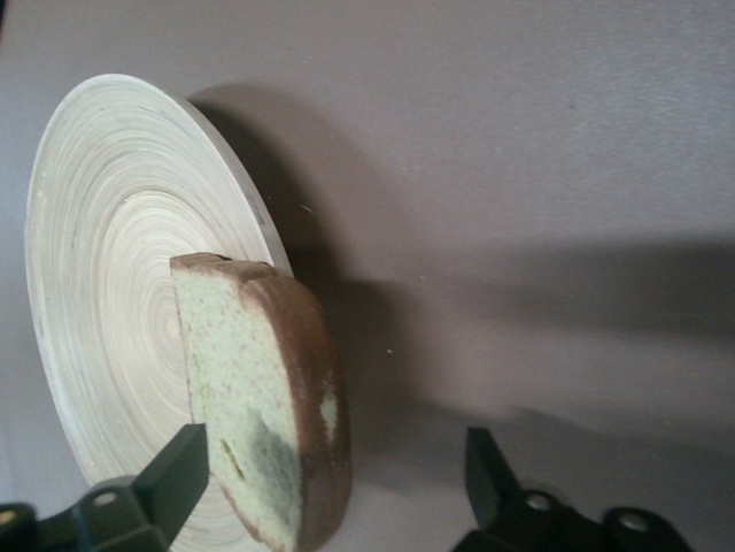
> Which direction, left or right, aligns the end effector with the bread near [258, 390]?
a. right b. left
b.
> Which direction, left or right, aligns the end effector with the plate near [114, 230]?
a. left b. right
a.
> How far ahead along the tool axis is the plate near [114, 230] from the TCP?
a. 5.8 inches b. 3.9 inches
a.
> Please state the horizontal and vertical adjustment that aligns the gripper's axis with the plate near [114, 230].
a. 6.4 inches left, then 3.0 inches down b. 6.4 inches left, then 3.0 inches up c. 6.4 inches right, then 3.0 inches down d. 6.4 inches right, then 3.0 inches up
b.
